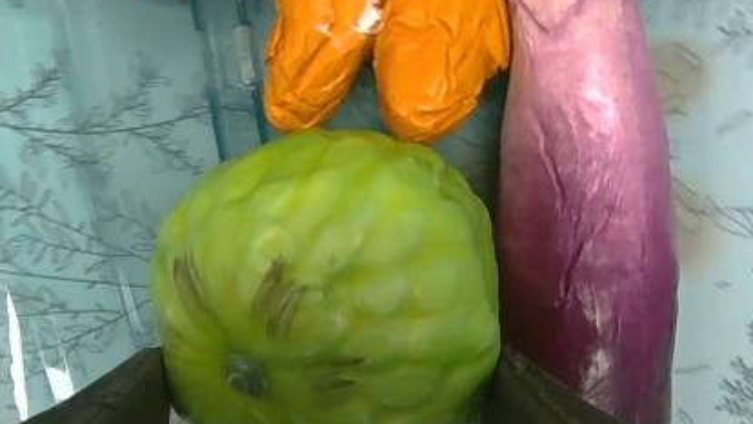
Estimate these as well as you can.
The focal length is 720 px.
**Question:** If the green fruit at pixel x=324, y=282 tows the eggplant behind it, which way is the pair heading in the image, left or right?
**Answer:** left

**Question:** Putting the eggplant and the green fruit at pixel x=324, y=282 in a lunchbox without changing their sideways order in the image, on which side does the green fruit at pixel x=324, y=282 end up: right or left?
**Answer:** left

